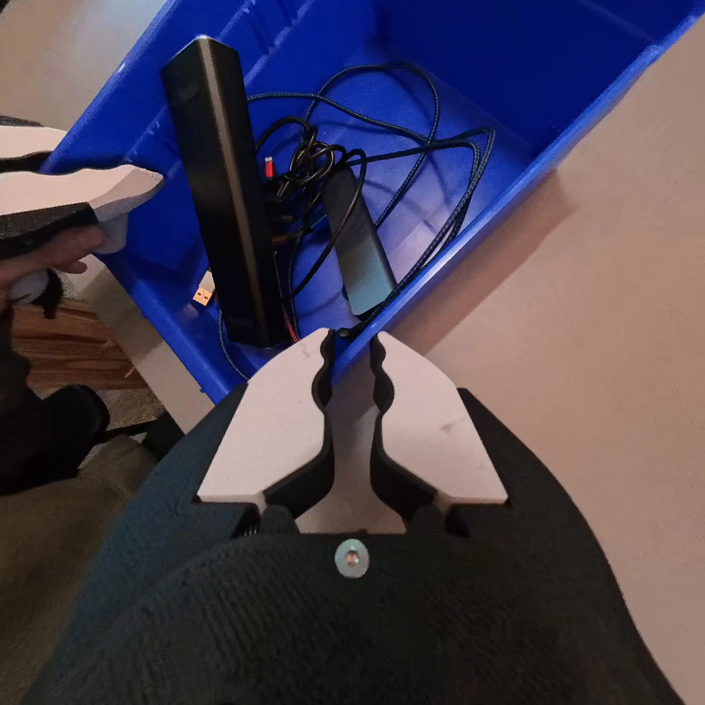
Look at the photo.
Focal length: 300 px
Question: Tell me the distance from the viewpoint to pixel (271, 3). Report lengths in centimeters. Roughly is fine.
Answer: 18

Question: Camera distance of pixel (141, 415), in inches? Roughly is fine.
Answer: 44

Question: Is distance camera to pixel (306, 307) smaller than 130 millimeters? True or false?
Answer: False

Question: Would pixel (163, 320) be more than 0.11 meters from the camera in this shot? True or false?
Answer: True

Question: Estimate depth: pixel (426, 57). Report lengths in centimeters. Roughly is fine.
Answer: 22

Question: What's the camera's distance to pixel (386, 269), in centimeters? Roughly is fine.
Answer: 17

